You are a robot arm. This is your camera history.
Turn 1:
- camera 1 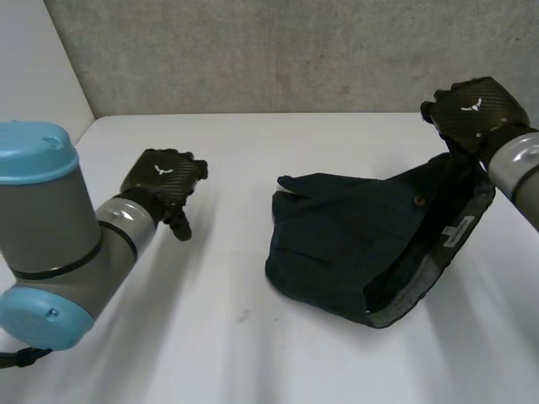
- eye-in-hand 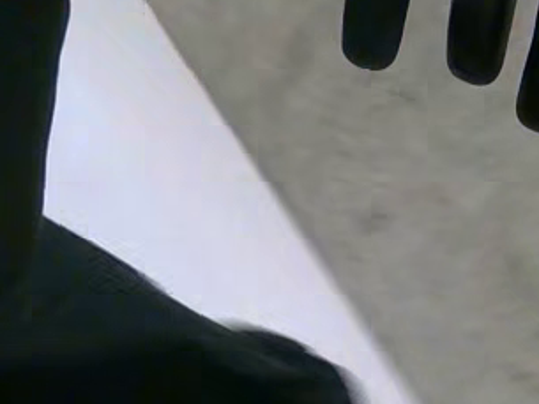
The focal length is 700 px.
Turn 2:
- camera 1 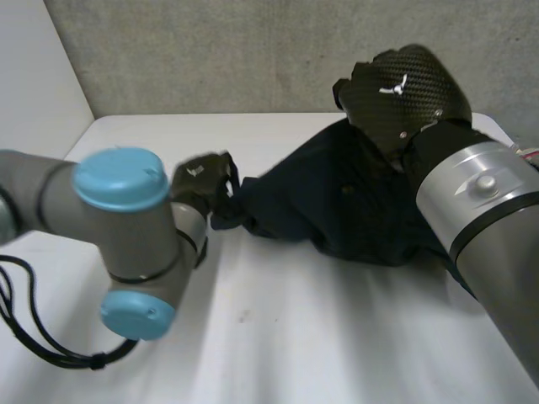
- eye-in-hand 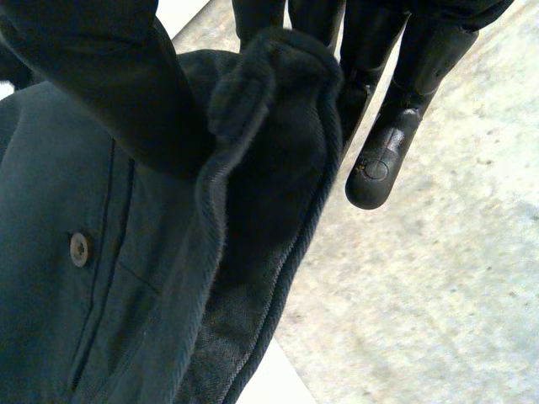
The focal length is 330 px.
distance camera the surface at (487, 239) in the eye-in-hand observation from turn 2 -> 622 mm
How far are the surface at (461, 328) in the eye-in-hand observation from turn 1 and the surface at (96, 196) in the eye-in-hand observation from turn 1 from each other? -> 353 mm
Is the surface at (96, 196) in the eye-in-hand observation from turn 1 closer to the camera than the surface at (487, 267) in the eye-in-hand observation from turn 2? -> yep
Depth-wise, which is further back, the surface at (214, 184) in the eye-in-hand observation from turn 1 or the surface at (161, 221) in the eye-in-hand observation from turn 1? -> the surface at (214, 184) in the eye-in-hand observation from turn 1
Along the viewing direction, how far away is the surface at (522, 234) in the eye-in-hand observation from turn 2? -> 602 mm
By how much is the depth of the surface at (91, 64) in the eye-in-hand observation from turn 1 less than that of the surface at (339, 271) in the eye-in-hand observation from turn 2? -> 113 mm
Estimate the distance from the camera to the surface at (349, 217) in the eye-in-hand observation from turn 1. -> 687 mm
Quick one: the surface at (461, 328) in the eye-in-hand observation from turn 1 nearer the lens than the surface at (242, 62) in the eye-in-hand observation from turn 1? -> yep
